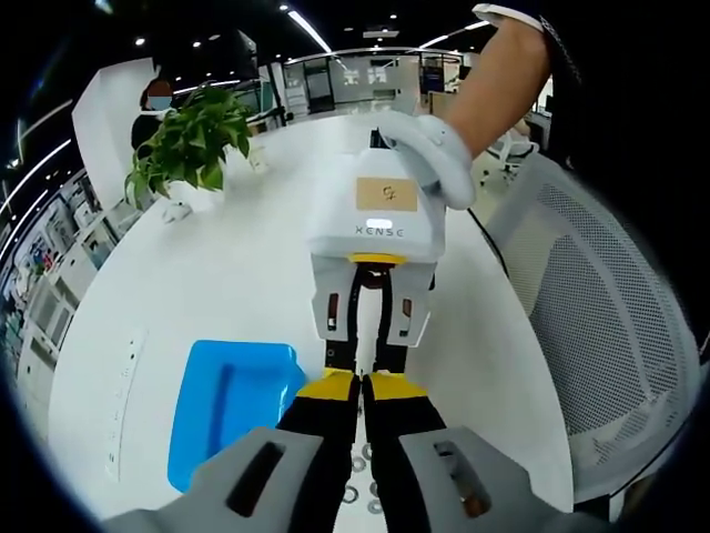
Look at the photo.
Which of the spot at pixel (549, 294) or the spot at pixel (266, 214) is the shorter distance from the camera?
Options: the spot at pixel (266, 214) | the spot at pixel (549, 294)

the spot at pixel (549, 294)

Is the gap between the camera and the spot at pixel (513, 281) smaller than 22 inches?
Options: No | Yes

Yes

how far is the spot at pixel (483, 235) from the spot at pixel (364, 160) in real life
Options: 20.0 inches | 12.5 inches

12.5 inches

